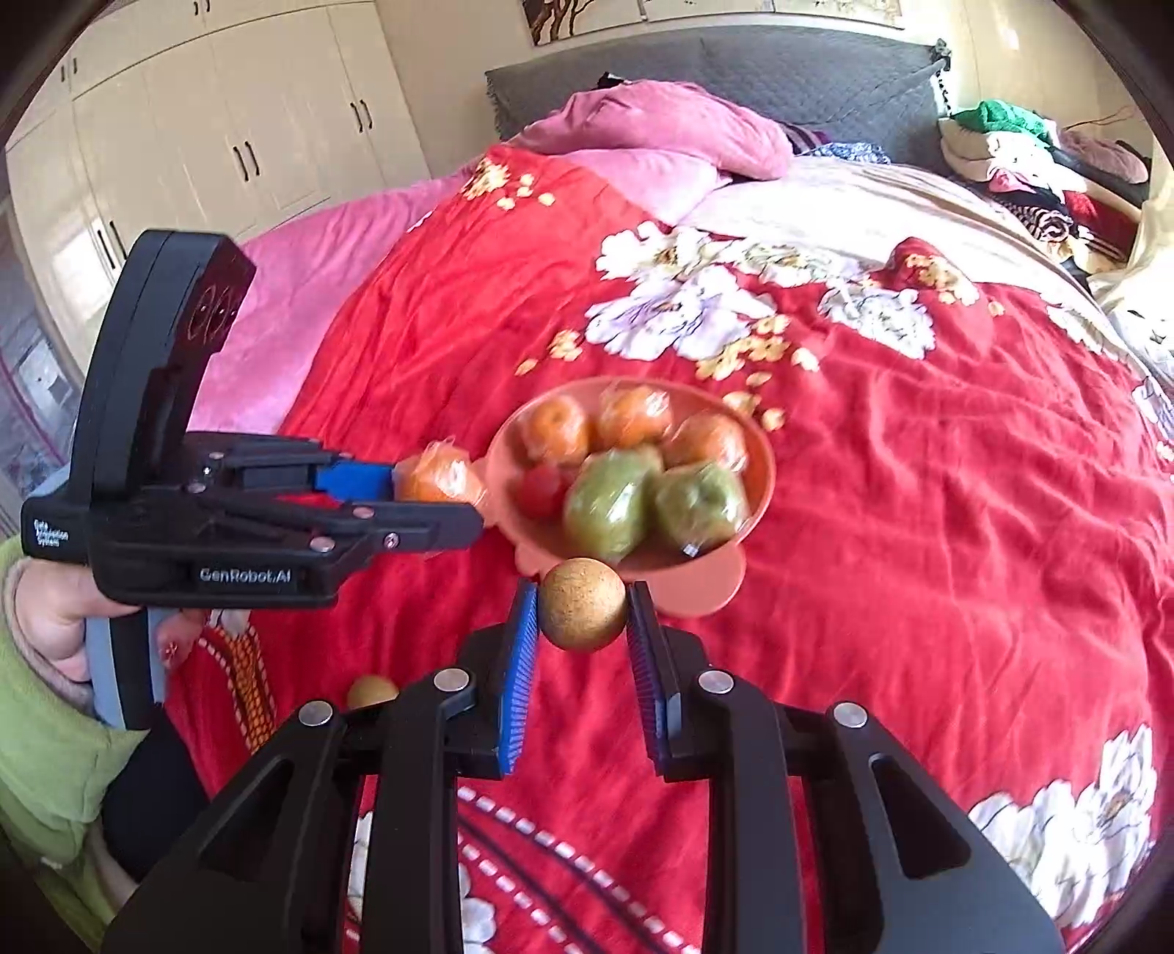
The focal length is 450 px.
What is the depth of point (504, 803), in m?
0.142
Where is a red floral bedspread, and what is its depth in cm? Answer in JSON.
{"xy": [960, 551], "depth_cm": 15.6}
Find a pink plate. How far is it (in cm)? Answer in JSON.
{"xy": [687, 588], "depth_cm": 18.1}
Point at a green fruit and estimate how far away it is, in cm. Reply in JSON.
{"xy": [698, 501], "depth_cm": 18.4}
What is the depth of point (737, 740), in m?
0.062
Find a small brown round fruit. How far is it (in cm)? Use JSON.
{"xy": [580, 594], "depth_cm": 11.2}
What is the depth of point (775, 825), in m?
0.044
